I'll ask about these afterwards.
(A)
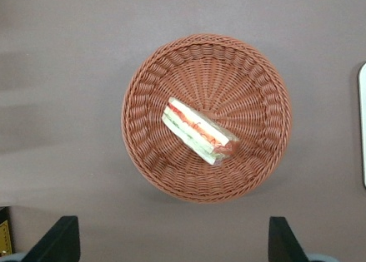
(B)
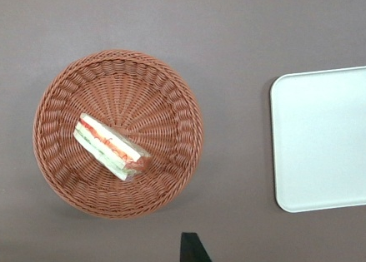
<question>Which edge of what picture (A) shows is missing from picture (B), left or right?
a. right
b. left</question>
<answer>b</answer>
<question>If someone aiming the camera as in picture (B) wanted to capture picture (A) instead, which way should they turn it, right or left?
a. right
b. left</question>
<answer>b</answer>
